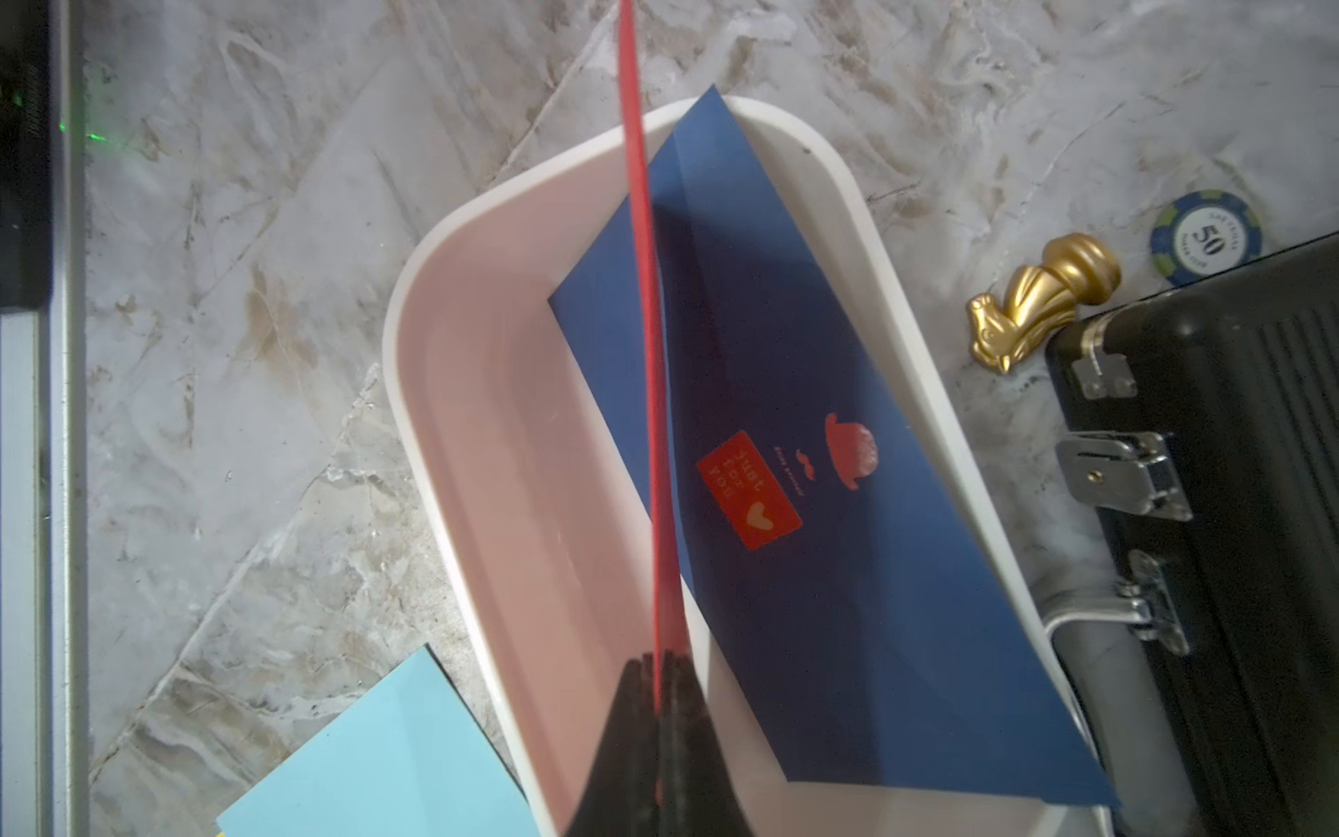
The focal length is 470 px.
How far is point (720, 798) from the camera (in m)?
0.06
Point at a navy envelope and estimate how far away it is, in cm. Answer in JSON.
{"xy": [798, 543], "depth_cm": 15.8}
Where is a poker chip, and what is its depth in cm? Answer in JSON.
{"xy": [1206, 236], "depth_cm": 19.4}
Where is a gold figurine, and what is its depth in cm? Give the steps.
Location: (1035, 305)
Edges: (1017, 269), (1059, 327)
Size in the image = √((1059 − 1017)² + (327 − 269)²) = 72 px
Actual size ≈ 2.7 cm
Distance from the camera = focal length × actual size / size in the image = 470 × 2.7 / 72 = 17.6 cm
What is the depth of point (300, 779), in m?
0.22
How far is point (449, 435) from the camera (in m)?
0.17
